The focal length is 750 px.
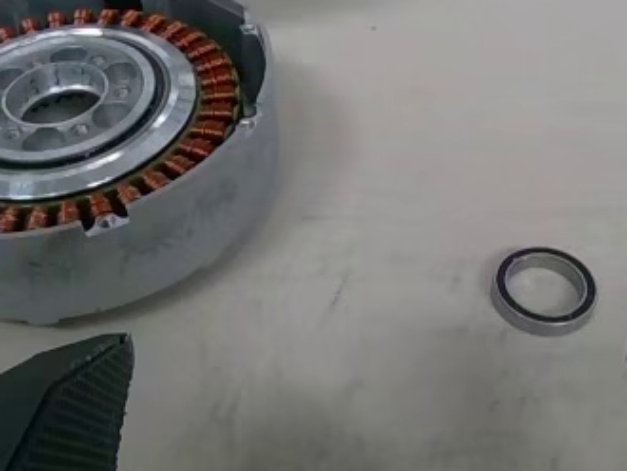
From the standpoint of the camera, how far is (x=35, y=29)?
0.604ft

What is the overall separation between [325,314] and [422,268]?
0.077 ft

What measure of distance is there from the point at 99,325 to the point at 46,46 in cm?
7.0

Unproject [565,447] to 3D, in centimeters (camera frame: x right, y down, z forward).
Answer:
(4.4, 3.7, 13.1)

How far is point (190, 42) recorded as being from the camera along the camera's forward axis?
17.7 cm

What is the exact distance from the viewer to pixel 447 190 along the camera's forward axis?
0.570 feet

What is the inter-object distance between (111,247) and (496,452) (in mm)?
78

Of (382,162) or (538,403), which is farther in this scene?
(382,162)

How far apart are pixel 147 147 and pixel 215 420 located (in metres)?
0.056

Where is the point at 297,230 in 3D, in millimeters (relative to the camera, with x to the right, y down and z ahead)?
(-4, -1, 167)

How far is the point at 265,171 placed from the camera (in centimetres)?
15.9

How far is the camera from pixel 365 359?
0.473 feet

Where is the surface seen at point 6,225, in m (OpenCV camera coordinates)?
(-0.058, -0.002, 0.140)

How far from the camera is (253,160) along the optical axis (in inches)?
5.96

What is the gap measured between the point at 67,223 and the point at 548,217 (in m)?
0.101

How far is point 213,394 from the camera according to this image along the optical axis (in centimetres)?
14.0

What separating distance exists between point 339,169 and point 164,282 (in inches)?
2.13

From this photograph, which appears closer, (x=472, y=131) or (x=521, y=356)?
(x=521, y=356)

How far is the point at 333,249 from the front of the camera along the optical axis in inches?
6.42

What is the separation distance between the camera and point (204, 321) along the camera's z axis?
5.95 inches

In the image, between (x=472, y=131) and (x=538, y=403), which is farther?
(x=472, y=131)
